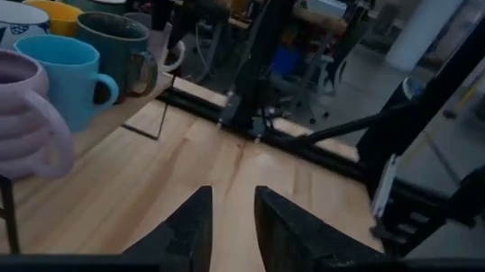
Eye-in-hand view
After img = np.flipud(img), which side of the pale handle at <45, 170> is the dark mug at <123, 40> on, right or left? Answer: right
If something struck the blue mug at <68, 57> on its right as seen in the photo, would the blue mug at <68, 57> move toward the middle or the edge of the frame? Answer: the edge
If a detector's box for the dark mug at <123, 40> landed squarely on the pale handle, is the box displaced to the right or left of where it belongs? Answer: left
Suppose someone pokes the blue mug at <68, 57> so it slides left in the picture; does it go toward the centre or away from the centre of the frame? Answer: away from the centre
